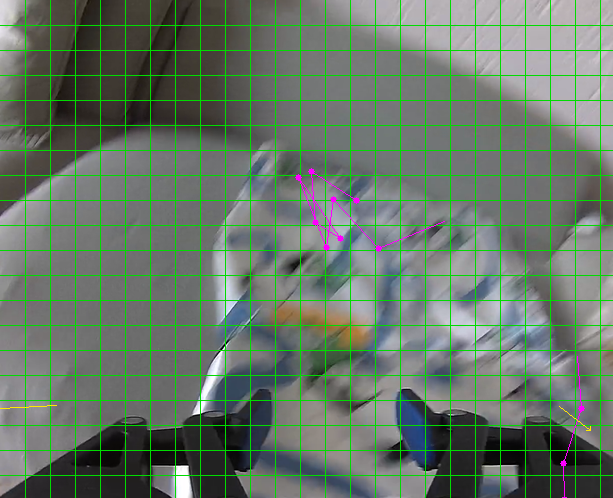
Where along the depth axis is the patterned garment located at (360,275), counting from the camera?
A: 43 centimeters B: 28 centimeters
A
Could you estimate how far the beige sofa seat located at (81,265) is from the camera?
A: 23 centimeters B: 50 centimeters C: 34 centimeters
C
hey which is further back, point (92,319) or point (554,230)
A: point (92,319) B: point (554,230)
B
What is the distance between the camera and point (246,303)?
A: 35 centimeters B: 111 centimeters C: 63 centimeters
A
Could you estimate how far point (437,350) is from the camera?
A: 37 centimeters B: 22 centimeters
A
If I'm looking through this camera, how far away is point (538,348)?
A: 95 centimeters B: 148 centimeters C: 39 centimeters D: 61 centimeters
C
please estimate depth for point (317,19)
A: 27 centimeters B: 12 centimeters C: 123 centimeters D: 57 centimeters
D
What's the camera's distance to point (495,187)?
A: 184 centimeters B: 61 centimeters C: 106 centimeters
B
